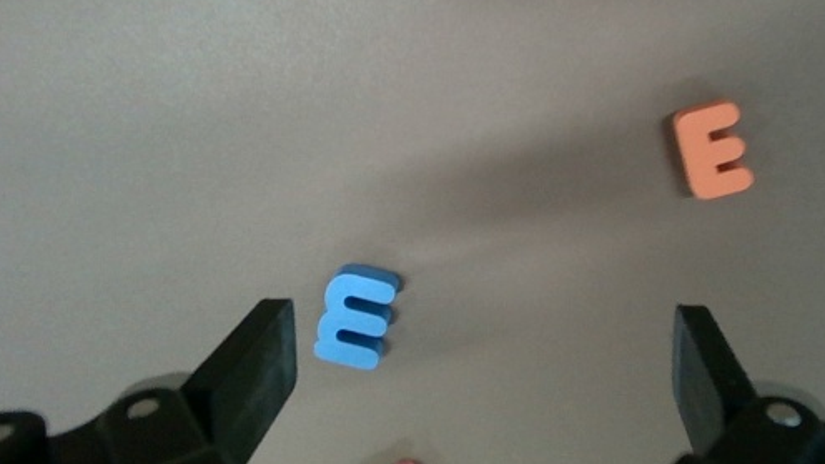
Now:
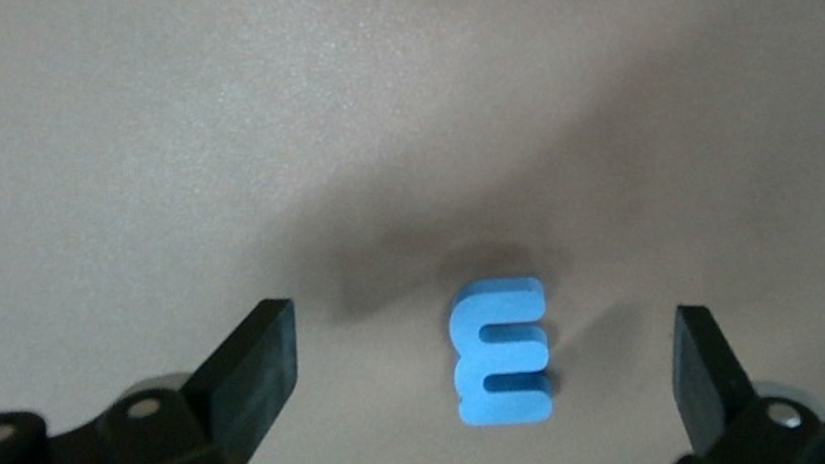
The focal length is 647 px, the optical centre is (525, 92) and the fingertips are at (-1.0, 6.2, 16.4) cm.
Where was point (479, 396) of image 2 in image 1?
[331, 341]
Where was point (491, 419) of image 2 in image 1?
[334, 359]
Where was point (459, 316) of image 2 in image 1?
[335, 285]
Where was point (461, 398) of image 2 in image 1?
[318, 338]
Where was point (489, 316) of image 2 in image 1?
[355, 291]
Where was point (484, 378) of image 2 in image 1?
[338, 330]
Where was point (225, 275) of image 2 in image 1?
[188, 206]
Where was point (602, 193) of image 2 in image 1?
[457, 234]
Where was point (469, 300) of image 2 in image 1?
[345, 276]
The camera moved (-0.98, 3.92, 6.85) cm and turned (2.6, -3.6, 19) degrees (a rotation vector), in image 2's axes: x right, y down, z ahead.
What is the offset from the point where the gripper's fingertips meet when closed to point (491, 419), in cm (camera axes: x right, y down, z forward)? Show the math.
Same point in image 1: (334, 359)
Lens distortion: small, but the shift is too small to rely on once the turn is undone
Estimated depth ≈ 16.4 cm
Right of the camera = (x - centre x) × depth / focal length = (491 - 525) × 16.4 / 647 = -0.9 cm
Down from the camera = (y - centre y) × depth / focal length = (419 - 92) × 16.4 / 647 = 8.3 cm
Offset = (right, down, depth) - fingertips = (-0.9, 8.3, 16.4) - (-1.0, 6.2, 16.4) = (0.1, 2.1, 0.0) cm
Is that point where the fingertips would close? no
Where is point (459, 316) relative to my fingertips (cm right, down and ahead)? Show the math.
Same point in image 1: (335, 285)
Lens distortion: small
Without the rotation = (335, 285) rotated by (-2.6, 3.6, -19) degrees = (453, 359)
Shift in y = 359 - 316 = 43 px
Pixels from centre = 359 - 92 = 267 px
Depth = (focal length × move down - pixels from centre × move ahead) / shift = (647 × 3.92 - 267 × 6.85) / 43 = (2536.24 - 1828.95) / 43 = 707.29 / 43 = 16.4 cm
Right of the camera = (x - centre x) × depth / focal length = (459 - 525) × 16.4 / 647 = -1.7 cm
Down from the camera = (y - centre y) × depth / focal length = (316 - 92) × 16.4 / 647 = 5.7 cm
Offset = (right, down, depth) - fingertips = (-1.7, 5.7, 16.4) - (-1.0, 6.2, 16.4) = (-0.7, -0.5, 0.0) cm
Is that point where the fingertips would close? yes
